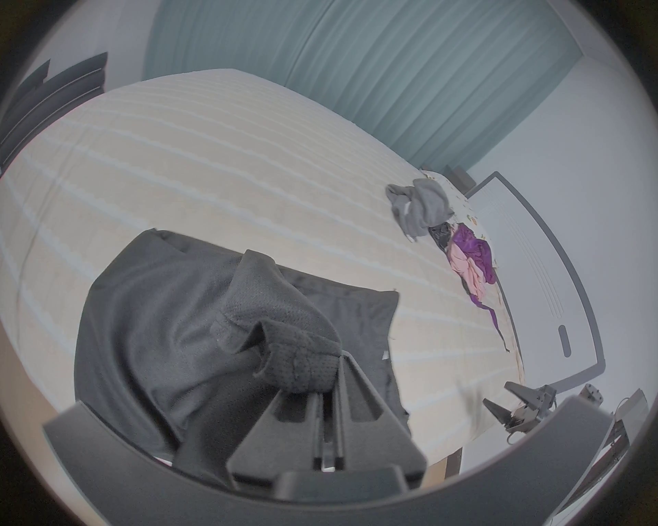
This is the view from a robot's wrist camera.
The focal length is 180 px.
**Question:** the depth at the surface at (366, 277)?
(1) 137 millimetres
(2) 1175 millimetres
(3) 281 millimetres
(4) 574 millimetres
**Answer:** 3

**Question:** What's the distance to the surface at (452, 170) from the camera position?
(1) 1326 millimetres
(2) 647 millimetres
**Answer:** 1

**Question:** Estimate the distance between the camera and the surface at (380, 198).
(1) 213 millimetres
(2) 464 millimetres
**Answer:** 2

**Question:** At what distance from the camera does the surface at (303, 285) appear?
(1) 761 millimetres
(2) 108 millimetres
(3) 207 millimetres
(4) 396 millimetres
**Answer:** 3

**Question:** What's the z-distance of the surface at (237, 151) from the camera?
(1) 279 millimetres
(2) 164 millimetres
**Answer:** 1

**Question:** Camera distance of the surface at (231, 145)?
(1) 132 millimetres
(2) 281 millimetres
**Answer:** 2

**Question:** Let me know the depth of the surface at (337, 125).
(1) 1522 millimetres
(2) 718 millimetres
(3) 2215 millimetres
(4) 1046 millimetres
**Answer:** 2

